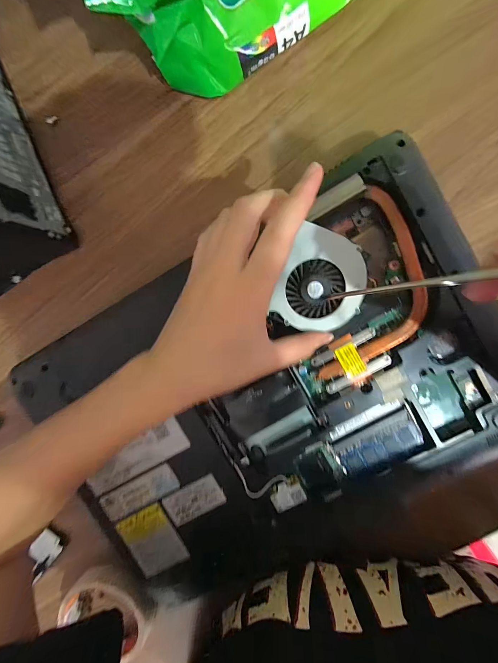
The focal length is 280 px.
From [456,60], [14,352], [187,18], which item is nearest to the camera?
[187,18]

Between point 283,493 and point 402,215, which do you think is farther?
point 283,493

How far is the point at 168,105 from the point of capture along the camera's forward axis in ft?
0.808

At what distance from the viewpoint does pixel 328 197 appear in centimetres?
20.3

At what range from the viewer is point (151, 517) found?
247 millimetres

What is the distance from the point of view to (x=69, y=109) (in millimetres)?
258

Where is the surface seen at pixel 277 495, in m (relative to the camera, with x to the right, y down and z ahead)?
(0.028, 0.140, 0.238)

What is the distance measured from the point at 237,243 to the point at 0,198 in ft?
0.570

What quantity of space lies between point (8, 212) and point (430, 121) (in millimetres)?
330

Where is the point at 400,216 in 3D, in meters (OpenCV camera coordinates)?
(0.115, -0.086, 0.199)

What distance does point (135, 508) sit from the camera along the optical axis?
0.812 feet

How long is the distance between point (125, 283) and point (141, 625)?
32.8cm

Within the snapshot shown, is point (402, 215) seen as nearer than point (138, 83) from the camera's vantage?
Yes

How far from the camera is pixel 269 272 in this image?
15.4cm

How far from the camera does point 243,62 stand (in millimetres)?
217

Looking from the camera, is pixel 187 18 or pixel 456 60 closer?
pixel 187 18

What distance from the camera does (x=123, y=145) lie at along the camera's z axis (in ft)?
0.844

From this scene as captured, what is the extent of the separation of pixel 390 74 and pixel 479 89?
0.232 feet

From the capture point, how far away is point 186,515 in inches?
9.56

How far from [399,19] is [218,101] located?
16.1 centimetres

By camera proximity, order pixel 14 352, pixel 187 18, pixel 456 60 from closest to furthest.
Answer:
pixel 187 18
pixel 456 60
pixel 14 352

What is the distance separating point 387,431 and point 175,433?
6.82 inches

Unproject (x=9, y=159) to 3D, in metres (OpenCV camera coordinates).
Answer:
(-0.175, -0.128, 0.226)
